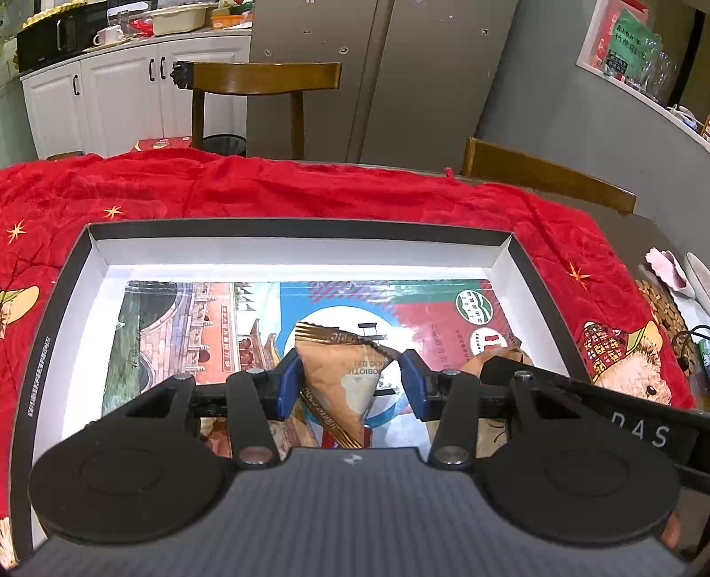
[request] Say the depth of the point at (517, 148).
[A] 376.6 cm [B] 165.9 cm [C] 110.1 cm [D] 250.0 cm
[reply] [C] 110.1 cm
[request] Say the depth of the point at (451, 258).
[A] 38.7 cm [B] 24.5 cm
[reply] [B] 24.5 cm
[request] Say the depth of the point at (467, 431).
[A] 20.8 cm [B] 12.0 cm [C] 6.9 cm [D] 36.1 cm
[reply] [C] 6.9 cm
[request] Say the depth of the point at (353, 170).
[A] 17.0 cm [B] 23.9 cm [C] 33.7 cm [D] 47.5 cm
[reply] [C] 33.7 cm
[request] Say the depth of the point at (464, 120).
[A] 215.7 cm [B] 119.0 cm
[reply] [B] 119.0 cm
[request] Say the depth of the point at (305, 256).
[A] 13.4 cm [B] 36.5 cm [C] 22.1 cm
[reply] [C] 22.1 cm
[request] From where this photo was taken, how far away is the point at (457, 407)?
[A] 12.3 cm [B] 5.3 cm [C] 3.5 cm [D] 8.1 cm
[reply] [D] 8.1 cm
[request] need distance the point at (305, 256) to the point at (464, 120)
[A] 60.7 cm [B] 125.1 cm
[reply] [B] 125.1 cm
